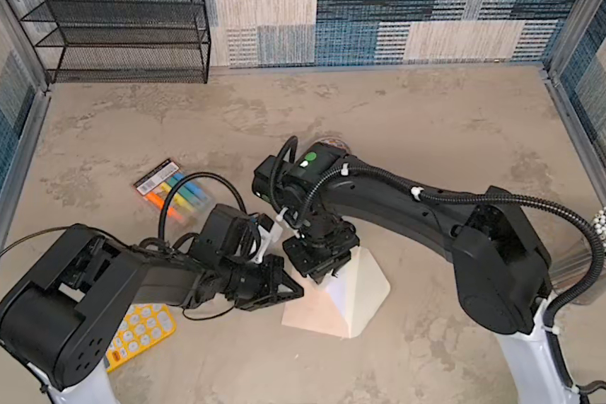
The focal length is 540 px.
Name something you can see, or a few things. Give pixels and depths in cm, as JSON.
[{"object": "black mesh shelf rack", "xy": [97, 2], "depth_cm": 111.2}]
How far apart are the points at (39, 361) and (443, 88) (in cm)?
96.4
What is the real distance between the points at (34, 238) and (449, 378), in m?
0.654
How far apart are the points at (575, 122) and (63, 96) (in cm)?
112.9
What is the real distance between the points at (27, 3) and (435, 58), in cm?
89.9
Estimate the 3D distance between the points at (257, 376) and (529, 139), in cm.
71.7
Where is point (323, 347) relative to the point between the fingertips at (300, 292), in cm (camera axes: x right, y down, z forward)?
3.4, 7.3, -4.6
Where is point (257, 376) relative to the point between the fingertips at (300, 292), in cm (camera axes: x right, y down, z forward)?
-6.9, 10.9, -6.8
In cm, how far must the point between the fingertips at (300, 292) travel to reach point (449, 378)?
26.0
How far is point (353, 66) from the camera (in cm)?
125.8
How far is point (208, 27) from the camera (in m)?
1.127
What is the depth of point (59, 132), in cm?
112.3
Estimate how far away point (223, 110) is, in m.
1.158
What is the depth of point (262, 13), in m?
1.152
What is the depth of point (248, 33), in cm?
118.5
